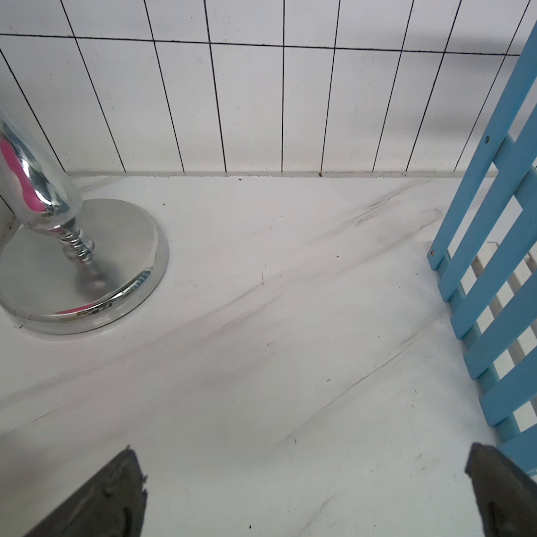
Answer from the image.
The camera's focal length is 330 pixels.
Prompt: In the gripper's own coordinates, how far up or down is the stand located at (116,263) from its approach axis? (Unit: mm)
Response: You'd move 44mm down.

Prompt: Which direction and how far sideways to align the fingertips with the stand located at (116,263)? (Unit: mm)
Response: Should be 169mm left.

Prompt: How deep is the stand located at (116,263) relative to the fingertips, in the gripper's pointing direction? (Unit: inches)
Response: 9in more.

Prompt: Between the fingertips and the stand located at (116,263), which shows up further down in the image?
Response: In the image, the fingertips appear further down.

